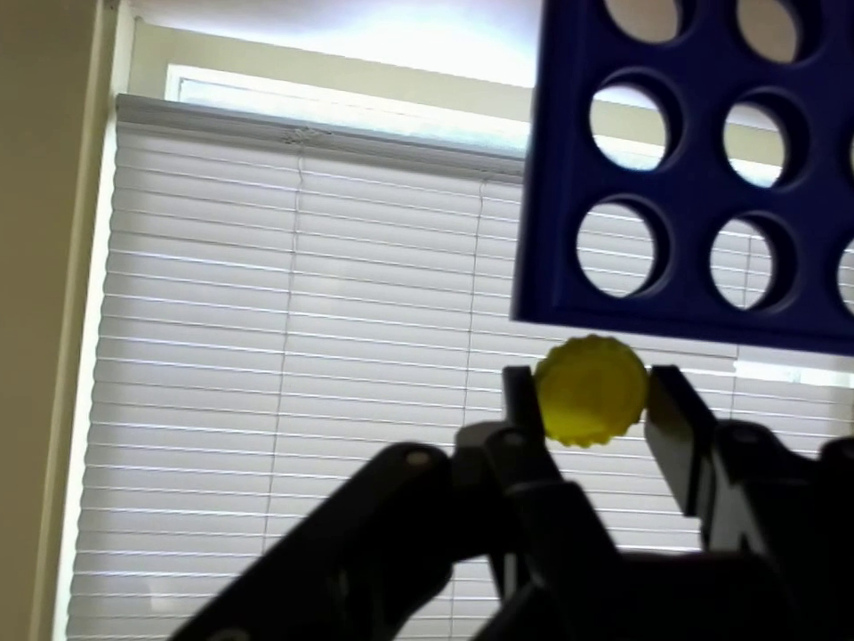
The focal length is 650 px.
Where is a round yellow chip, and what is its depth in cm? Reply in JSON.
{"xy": [590, 377], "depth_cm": 16.3}
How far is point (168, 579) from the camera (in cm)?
65.3
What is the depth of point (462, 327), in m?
0.709
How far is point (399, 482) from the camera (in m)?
0.110
